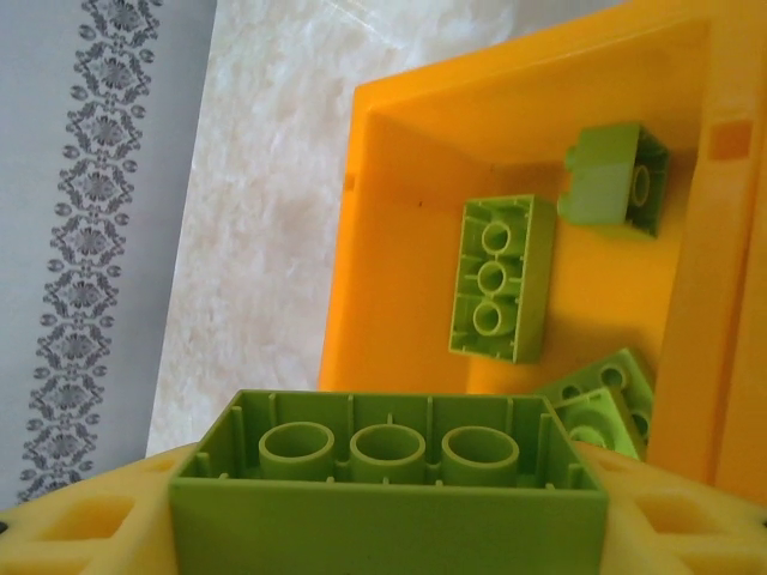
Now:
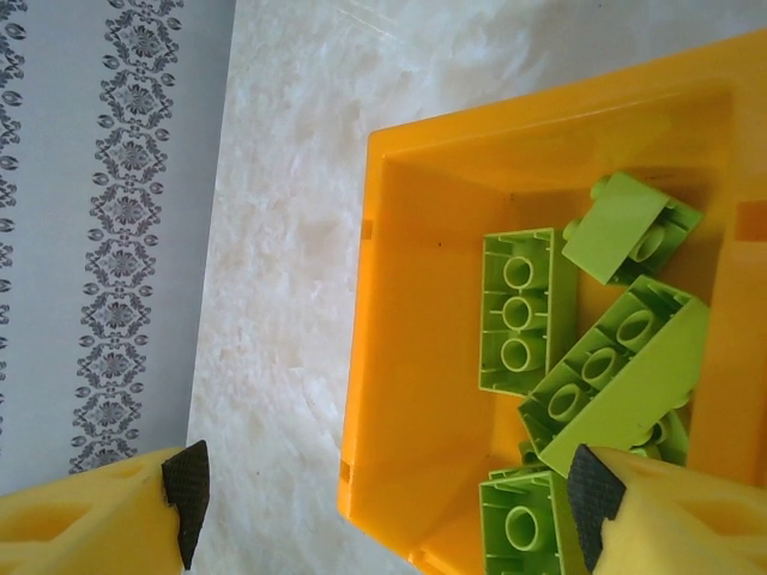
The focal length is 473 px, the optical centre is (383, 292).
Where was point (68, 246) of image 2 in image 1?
[33, 219]
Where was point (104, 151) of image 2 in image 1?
[76, 124]
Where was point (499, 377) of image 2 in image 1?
[469, 341]
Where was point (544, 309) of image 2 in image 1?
[518, 275]
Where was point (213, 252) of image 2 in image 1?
[187, 232]
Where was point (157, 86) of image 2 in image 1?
[135, 62]
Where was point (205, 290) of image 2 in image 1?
[176, 271]
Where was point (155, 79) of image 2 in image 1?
[133, 54]
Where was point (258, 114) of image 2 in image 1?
[239, 93]
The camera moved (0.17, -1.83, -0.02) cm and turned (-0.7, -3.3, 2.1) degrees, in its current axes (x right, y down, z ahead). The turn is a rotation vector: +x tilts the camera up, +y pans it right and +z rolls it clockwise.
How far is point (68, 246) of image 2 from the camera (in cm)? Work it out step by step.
Match in image 1: (33, 219)
Lens distortion: small
Corrected for the turn = (33, 219) rotated by (0.7, 3.3, -2.1) degrees = (71, 228)
Parallax in y = 228 − 246 = -18 px
Pixels from centre = 228 − 292 = -64 px
Depth = (focal length × move down − pixels from centre × move ahead) ÷ parallax = (473 × (-1.83) − (-64) × (-0.02)) ÷ (-18) = (-865.59 − 1.28) ÷ (-18) = -866.87 ÷ (-18) = 48.2 cm
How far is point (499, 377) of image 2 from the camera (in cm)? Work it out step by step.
Match in image 1: (469, 341)
Lens distortion: small
Corrected for the turn = (469, 341) rotated by (0.7, 3.3, -2.1) degrees = (499, 332)
Parallax in y = 332 − 377 = -45 px
Pixels from centre = 332 − 292 = 40 px
Depth = (focal length × move down − pixels from centre × move ahead) ÷ parallax = (473 × (-1.83) − 40 × (-0.02)) ÷ (-45) = (-865.59 − (-0.8)) ÷ (-45) = -864.79 ÷ (-45) = 19.2 cm
